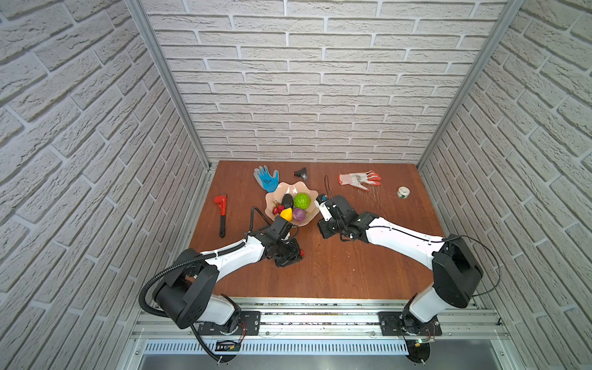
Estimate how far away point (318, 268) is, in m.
0.882
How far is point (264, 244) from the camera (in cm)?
62.2
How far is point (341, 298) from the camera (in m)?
0.815
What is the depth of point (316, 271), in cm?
87.4
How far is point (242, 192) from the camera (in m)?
1.118
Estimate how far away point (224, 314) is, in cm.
62.6
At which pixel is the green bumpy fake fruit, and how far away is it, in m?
(302, 201), 0.994 m
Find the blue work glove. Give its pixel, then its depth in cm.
(269, 183), 114.4 cm
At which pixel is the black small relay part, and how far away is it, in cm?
(302, 173), 118.7 cm
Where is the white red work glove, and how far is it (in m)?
(360, 180), 1.177 m
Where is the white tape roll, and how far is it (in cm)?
(403, 192), 110.5 cm
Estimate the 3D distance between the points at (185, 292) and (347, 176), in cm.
92.5
